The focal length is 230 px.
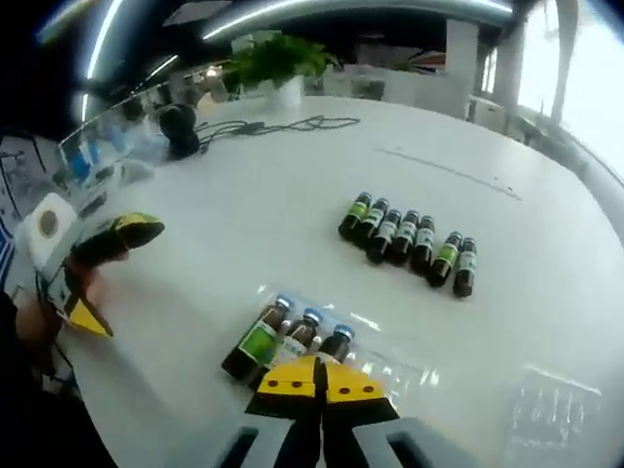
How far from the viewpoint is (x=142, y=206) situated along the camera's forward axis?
1.102ft

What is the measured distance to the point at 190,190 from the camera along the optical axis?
0.347m

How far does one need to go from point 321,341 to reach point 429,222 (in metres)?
0.163

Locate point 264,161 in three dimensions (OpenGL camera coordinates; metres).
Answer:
(-0.087, 0.131, -0.395)

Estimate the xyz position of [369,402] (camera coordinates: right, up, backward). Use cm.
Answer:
(2.0, -6.0, -6.4)

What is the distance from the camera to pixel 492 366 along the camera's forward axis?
111 mm

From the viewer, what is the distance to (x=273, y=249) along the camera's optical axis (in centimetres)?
22.6

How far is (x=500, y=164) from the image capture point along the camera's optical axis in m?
0.376

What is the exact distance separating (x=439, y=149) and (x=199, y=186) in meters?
0.474

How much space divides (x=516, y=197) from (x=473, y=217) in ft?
0.521

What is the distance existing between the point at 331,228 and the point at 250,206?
0.114m

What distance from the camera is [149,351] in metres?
0.144

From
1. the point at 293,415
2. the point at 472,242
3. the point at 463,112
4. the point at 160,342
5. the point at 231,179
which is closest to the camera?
the point at 293,415

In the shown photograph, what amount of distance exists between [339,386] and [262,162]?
0.379m

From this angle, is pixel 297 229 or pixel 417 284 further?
pixel 297 229

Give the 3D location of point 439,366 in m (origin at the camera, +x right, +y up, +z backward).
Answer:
(0.089, -0.093, -0.123)

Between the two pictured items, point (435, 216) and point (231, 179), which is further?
point (231, 179)

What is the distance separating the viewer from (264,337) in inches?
5.37

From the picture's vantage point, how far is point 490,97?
2.452 m

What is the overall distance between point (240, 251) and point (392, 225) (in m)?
0.154

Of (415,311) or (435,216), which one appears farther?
(435,216)

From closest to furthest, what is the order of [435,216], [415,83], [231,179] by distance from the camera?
[435,216]
[231,179]
[415,83]

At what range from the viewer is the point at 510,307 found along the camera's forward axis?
0.144 m
